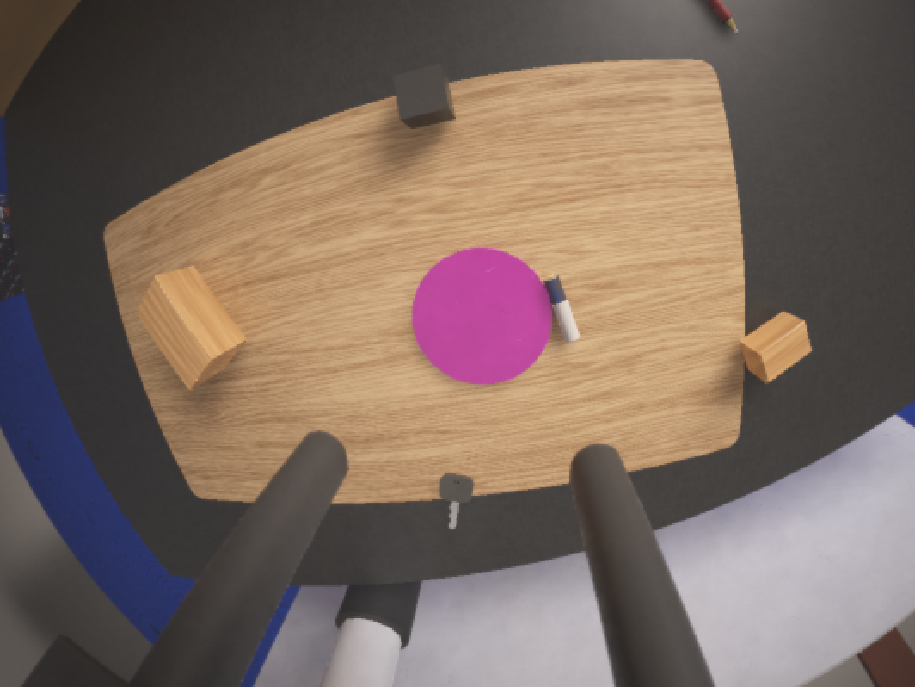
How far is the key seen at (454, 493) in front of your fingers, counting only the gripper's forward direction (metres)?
0.173 metres
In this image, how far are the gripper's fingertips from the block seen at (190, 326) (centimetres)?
25.1 centimetres
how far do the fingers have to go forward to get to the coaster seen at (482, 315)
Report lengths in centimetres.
17.2 centimetres
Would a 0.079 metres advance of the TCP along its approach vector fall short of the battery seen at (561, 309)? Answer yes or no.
yes
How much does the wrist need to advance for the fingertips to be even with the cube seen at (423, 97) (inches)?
5.8 inches
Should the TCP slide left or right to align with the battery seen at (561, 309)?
right
